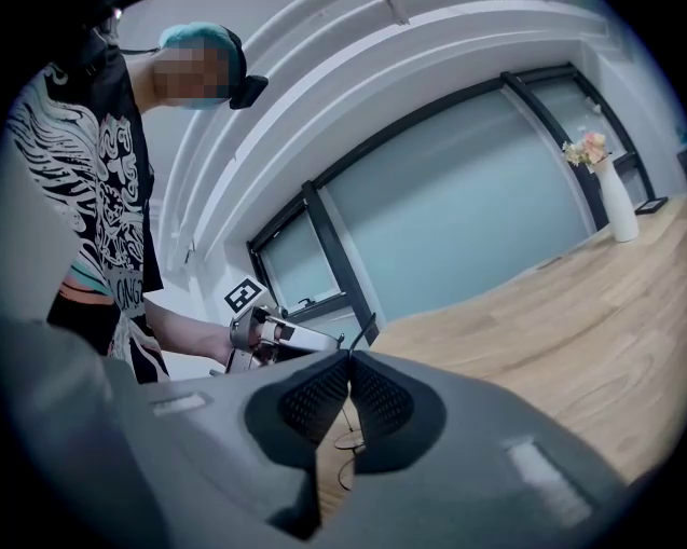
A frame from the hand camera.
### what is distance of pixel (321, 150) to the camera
0.939 m

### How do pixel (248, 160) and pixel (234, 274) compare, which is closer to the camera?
Pixel (248, 160)

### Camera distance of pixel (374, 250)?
1.103 m

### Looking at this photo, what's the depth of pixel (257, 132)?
0.815 m

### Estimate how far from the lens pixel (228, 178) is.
1.072 m

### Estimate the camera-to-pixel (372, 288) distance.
1.146 m

